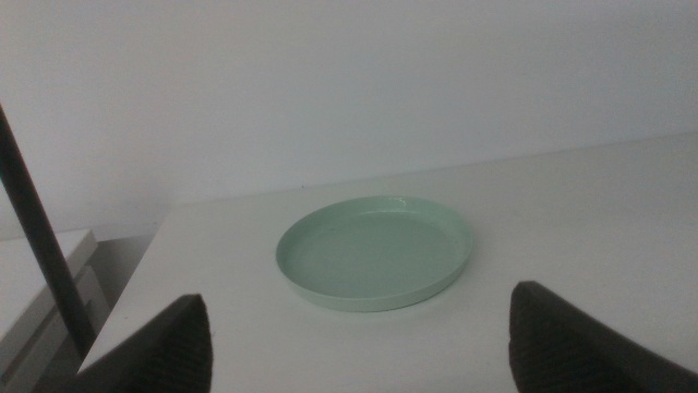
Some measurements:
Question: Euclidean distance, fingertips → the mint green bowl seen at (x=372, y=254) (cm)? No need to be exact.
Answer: 35

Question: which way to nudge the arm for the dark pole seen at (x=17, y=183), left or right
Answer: left

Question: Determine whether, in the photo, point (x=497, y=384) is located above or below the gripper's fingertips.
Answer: below

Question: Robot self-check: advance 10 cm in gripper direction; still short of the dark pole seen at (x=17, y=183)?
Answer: yes

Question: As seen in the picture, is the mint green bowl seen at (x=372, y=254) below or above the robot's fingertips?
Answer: above

